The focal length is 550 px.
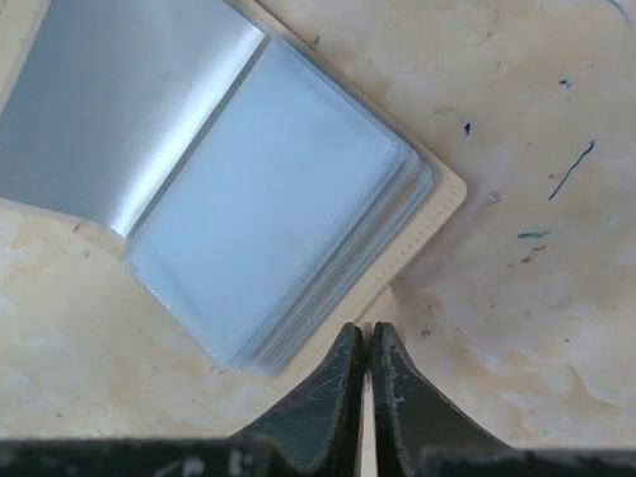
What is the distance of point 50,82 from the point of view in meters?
0.191

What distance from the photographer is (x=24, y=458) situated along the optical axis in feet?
0.113

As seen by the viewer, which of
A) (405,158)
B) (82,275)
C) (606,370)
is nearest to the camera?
(405,158)

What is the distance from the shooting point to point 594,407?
0.197m

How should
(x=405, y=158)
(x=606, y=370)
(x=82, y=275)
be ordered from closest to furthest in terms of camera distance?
(x=405, y=158)
(x=606, y=370)
(x=82, y=275)

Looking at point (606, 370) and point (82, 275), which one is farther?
point (82, 275)

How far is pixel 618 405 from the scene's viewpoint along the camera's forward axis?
0.640 feet

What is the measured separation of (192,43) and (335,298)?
0.322ft

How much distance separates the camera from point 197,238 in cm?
19.2

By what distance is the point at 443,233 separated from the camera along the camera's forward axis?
0.195m

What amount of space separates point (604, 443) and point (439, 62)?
15.7 cm

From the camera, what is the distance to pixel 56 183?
20.5 centimetres

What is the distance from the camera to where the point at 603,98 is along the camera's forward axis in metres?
0.176

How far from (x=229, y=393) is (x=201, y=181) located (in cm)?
8.7

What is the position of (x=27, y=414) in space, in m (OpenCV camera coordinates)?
(-0.120, 0.074, 0.242)

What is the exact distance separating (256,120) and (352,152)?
0.115 ft

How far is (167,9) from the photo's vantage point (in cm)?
18.9

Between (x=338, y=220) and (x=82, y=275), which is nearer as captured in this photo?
(x=338, y=220)

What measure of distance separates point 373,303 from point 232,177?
68 millimetres

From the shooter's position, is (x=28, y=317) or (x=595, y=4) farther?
(x=28, y=317)

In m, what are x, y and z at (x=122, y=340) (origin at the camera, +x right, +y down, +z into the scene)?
(-0.076, 0.041, 0.227)

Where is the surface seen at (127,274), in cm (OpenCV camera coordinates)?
(-7.2, 1.4, 22.1)
